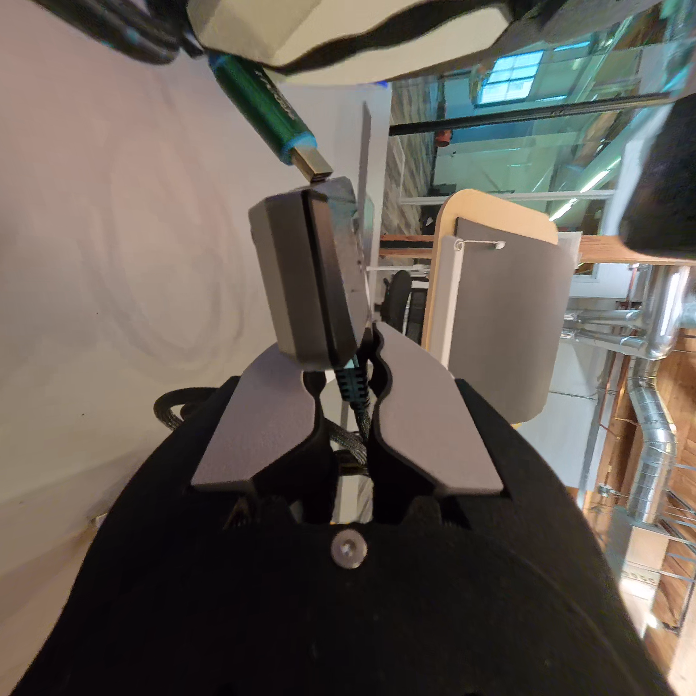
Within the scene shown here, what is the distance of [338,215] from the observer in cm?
6.8

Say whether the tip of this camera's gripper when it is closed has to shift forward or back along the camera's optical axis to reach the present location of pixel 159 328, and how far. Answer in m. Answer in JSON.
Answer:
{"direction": "forward", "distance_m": 0.048}

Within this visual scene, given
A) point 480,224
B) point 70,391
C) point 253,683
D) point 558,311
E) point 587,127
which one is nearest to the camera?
point 253,683

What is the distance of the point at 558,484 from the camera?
0.064 m

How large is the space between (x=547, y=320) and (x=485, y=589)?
0.548 meters

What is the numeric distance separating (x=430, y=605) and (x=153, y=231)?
22.0 centimetres

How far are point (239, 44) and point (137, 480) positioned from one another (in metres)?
0.107

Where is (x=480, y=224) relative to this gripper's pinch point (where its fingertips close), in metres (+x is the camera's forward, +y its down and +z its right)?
(0.233, -0.148, 0.171)

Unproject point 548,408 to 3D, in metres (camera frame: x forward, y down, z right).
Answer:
(4.224, 0.878, 2.902)

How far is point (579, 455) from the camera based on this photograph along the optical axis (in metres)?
4.141

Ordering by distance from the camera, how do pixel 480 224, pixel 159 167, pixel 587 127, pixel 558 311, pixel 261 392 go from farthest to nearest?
pixel 587 127 → pixel 558 311 → pixel 480 224 → pixel 159 167 → pixel 261 392

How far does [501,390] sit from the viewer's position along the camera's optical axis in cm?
45.1

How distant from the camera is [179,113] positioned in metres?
0.187

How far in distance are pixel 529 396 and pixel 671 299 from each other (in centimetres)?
296.6

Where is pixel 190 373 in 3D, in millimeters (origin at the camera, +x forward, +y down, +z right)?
(218, 19, -118)

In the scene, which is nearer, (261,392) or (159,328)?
(261,392)

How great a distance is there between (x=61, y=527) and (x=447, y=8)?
269 millimetres

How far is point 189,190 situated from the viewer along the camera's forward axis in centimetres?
20.0

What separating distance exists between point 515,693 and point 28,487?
0.201 metres

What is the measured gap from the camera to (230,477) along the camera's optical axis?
0.064 m

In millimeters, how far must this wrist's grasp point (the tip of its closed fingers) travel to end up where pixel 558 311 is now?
515

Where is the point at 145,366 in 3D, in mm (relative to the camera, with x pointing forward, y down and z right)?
(186, 12, -129)

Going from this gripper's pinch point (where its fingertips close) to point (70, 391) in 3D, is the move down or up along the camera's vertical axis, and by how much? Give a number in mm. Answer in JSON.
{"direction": "down", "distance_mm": 32}

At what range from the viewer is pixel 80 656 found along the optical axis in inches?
1.52

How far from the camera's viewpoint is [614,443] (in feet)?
12.074

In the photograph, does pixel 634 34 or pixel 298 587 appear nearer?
pixel 298 587

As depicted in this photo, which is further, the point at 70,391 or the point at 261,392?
the point at 70,391
